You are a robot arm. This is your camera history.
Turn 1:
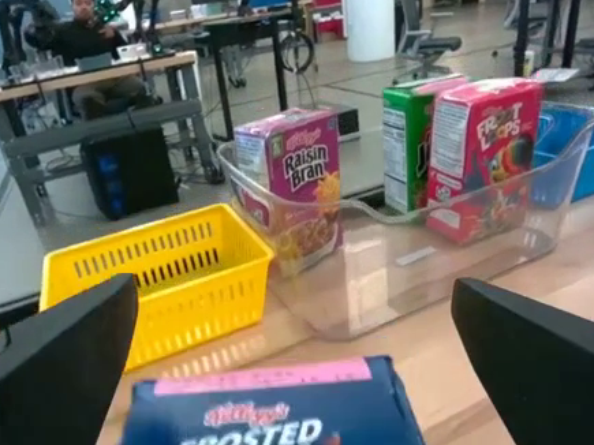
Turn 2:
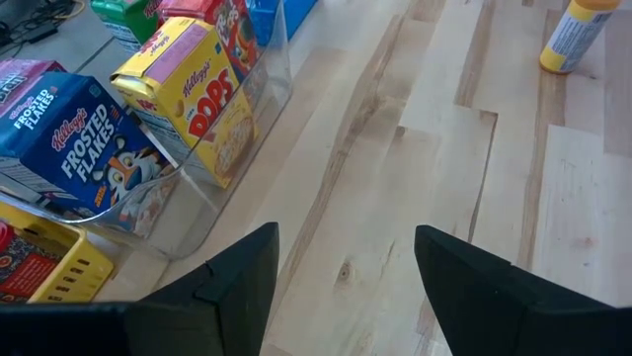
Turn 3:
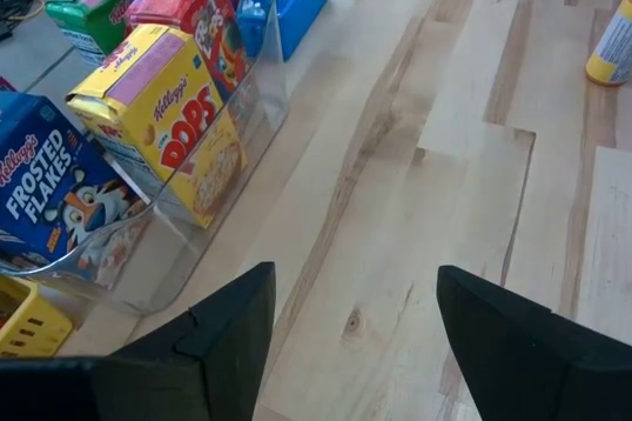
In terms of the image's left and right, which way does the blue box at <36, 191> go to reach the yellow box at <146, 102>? right
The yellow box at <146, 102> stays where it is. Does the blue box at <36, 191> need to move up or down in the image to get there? up
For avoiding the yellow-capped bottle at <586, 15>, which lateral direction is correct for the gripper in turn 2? left
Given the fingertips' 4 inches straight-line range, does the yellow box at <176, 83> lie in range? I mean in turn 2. no
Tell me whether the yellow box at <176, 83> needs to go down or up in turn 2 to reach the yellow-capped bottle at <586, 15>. up
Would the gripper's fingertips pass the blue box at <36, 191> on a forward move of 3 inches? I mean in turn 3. no
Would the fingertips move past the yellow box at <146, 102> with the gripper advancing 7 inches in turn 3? yes
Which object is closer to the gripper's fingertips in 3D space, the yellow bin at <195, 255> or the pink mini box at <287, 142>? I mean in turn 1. the pink mini box
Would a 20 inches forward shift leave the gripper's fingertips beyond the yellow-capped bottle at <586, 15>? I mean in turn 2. yes
